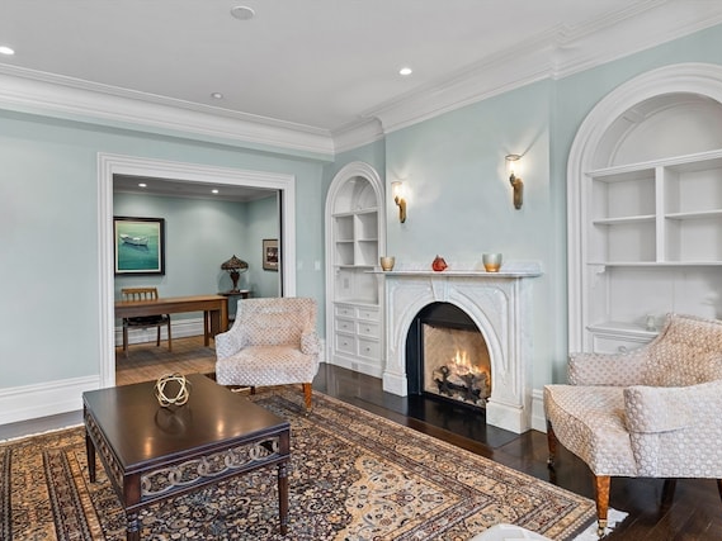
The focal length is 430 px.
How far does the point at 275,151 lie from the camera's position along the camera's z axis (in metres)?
4.89

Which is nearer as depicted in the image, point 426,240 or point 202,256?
point 426,240

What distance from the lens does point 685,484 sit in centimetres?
246

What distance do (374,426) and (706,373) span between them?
2074mm

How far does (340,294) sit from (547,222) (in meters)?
2.92

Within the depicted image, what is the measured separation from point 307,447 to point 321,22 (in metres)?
2.78

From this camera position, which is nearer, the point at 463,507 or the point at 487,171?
the point at 463,507

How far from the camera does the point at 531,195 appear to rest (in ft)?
10.7

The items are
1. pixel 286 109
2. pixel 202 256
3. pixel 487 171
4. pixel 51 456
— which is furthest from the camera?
pixel 202 256

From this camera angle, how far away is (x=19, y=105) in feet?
11.2

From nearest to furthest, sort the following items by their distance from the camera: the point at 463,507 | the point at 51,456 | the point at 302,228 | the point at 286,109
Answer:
1. the point at 463,507
2. the point at 51,456
3. the point at 286,109
4. the point at 302,228

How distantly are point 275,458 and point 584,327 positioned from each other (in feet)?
7.51

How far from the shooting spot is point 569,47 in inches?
119

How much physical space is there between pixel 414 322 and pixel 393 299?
294 mm

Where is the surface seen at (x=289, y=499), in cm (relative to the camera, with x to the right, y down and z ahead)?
(-38, 122, 228)

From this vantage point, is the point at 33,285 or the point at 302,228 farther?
the point at 302,228

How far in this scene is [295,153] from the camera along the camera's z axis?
5065mm

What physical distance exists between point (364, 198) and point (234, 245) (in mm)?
3652

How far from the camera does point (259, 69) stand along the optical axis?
11.1 feet

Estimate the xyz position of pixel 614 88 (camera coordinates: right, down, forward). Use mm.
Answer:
(1694, -1221, 2920)

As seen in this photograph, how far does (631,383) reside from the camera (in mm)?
2564

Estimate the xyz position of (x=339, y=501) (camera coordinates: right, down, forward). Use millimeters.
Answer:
(-115, 1214, 2264)

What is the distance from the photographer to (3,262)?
352 centimetres
